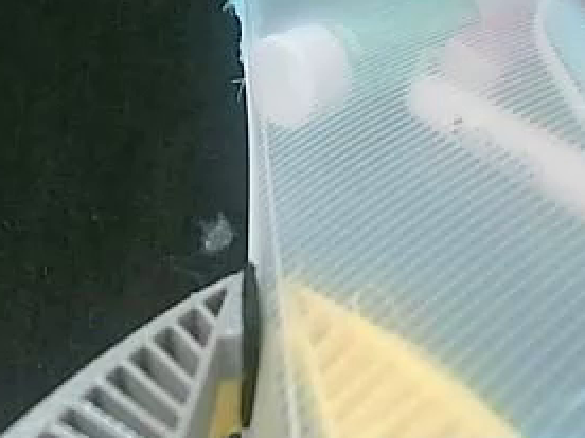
the point at <147, 263> depth value:
25 centimetres
the point at <153, 238> depth value:
25 centimetres
the point at <79, 202> depth value:
25 centimetres
the point at <18, 132> depth value:
25 centimetres
the point at <119, 174> depth value:
25 centimetres
